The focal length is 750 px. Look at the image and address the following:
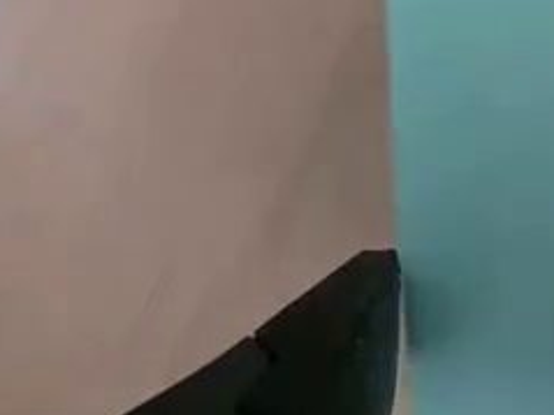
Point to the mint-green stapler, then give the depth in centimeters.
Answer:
[506,68], 8.8 centimeters

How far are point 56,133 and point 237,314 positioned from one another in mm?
56

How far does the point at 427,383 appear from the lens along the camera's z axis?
105 millimetres

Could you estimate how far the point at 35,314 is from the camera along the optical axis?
180 millimetres

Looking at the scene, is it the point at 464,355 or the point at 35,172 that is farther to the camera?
the point at 35,172

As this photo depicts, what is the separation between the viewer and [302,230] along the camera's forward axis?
0.15 m

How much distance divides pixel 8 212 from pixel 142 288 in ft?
0.12

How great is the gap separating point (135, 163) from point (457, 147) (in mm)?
89

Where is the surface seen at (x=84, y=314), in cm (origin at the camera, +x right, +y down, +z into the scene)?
(-3.9, 2.2, 17.5)

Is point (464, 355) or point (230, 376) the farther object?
point (464, 355)

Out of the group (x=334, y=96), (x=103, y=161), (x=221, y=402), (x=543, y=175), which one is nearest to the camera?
(x=221, y=402)

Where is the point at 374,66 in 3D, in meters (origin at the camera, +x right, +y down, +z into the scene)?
(0.019, -0.027, 0.141)

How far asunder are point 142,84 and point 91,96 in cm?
1.3

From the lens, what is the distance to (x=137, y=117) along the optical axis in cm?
16.5

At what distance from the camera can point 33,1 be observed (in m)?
0.17

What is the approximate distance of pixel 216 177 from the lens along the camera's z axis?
6.23 inches

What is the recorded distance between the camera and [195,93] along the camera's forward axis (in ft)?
0.52

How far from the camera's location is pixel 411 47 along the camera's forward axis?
0.09 meters
